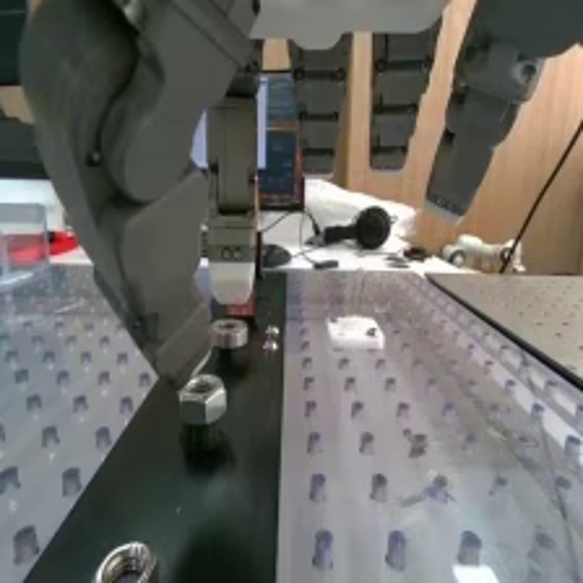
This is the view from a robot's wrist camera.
From this photo, how wide is the larger nut at [204, 399]?

1.8cm

